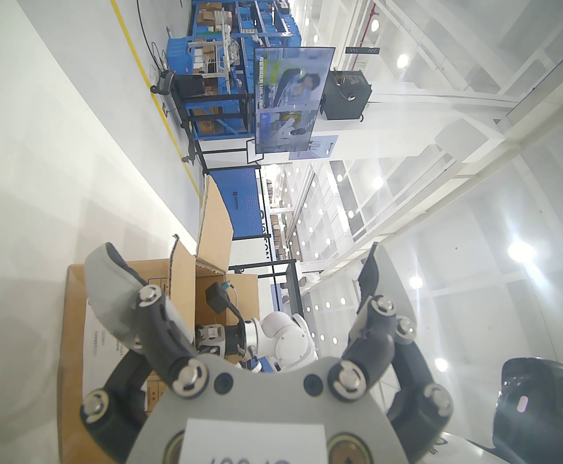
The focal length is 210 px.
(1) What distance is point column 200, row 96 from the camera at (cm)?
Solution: 238.0 centimetres
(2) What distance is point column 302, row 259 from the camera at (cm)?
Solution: 643.6 centimetres
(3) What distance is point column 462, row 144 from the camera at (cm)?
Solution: 336.9 centimetres
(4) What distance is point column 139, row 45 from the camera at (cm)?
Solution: 175.0 centimetres
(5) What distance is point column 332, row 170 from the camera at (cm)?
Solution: 547.1 centimetres
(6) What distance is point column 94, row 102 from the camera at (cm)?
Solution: 118.9 centimetres
